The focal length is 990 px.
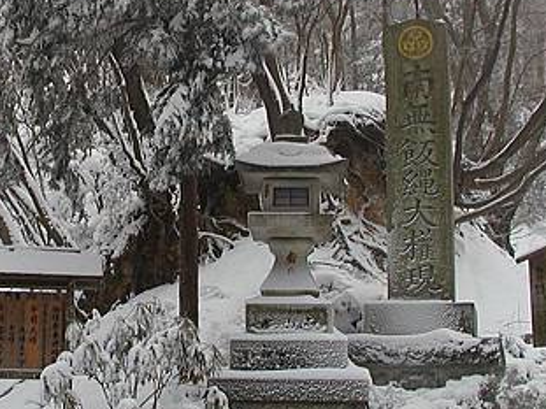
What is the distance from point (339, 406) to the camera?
30.7 feet

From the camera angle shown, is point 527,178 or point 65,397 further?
point 527,178

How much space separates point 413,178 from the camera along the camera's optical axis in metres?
12.1

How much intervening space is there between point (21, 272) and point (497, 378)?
5.35m

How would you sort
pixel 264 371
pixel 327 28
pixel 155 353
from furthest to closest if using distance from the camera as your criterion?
1. pixel 327 28
2. pixel 264 371
3. pixel 155 353

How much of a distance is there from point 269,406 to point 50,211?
4.89 m

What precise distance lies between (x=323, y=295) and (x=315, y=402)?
3.15 meters

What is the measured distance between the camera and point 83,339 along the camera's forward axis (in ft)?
26.0

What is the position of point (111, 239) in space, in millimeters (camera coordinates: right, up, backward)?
(-2298, -504, -14037)

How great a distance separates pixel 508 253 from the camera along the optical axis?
702 inches

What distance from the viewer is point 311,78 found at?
1920cm

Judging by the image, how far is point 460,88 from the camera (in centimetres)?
1479

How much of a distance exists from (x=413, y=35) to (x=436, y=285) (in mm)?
3015

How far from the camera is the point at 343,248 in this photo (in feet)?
46.7

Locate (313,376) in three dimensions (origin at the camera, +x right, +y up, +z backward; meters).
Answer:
(0.36, -1.58, -9.33)

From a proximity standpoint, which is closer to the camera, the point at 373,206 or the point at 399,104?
the point at 399,104

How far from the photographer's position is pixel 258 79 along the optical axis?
39.9 ft

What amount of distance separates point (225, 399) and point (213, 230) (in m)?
6.13

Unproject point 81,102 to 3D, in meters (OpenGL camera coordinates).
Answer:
(-2.02, 1.08, -10.34)

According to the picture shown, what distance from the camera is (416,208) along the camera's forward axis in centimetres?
1202

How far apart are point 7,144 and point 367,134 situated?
21.1ft

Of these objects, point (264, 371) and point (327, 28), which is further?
point (327, 28)

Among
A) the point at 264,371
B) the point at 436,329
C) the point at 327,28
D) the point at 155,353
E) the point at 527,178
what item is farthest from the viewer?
the point at 327,28
